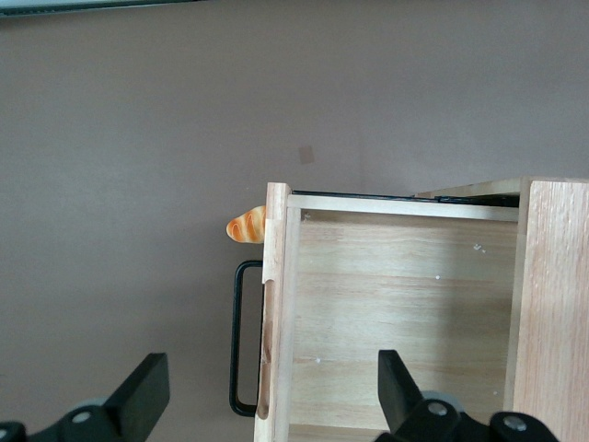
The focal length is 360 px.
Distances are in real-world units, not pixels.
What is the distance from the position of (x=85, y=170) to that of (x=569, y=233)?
2.295 feet

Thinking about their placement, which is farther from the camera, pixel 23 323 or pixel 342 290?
pixel 23 323

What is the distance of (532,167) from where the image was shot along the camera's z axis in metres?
0.616

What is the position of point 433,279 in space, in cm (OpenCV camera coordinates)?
(15.9, 6.2, 41.8)

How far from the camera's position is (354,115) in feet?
2.031

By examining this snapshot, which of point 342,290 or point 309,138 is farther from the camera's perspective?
point 309,138

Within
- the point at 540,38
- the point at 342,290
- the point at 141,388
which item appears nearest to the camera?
the point at 141,388

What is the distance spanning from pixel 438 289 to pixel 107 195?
0.563 m

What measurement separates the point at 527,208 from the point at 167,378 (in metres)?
0.301

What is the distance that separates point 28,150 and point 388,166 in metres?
0.638

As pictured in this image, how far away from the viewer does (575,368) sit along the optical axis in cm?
30.2

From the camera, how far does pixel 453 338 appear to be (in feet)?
1.377

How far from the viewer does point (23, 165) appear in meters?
0.633

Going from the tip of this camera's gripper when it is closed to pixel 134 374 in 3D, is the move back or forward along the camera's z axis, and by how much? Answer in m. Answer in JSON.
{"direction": "back", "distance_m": 0.036}

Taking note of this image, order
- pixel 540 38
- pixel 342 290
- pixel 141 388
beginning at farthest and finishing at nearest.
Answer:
pixel 540 38 → pixel 342 290 → pixel 141 388

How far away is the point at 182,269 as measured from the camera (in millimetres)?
634

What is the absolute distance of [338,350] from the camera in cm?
42.0

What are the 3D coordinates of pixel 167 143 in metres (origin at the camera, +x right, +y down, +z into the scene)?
(-0.228, -0.146, 0.627)

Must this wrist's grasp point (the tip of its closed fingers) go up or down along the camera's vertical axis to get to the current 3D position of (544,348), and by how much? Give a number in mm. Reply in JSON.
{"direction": "down", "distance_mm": 51}

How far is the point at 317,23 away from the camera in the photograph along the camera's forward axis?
2.013 feet

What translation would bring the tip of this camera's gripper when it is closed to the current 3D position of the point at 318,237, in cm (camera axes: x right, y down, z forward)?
(3.7, -4.0, 24.9)

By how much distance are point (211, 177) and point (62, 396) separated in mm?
485

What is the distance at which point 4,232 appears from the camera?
638mm

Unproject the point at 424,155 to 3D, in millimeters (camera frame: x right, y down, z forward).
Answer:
(221, -124, 619)

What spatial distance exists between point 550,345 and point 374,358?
0.180m

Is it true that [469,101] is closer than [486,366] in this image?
No

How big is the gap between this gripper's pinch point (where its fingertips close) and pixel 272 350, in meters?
0.174
